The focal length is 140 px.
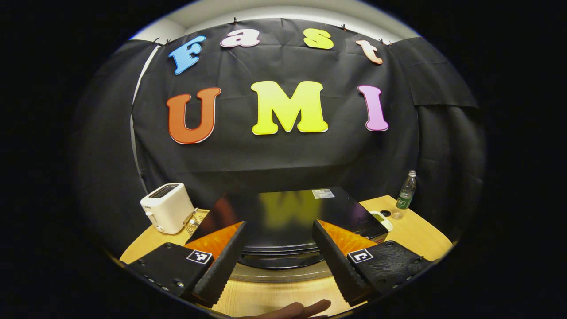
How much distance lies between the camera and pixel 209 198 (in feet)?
1.88

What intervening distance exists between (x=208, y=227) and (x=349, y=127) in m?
0.65

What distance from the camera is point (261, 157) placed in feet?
1.85

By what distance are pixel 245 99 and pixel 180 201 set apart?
1.700 ft

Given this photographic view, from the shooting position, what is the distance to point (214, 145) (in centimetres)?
53.9

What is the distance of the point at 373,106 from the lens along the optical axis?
55.7 cm

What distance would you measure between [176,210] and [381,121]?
3.248ft

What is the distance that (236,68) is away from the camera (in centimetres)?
49.4

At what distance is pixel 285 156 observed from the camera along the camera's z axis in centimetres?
57.1

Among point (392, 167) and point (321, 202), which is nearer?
point (321, 202)

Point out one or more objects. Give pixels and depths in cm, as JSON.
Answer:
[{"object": "electric oven", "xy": [288, 221], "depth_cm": 21.2}]

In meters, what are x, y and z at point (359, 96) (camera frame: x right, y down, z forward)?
(0.386, -0.372, 0.556)

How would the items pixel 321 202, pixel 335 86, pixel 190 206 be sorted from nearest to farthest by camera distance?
pixel 321 202
pixel 190 206
pixel 335 86

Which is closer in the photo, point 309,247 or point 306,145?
point 309,247

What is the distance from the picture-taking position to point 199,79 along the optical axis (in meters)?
0.48

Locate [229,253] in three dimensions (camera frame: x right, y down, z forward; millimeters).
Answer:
(-39, 77, 80)

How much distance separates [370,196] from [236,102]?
0.87 metres

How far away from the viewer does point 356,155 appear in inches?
23.37
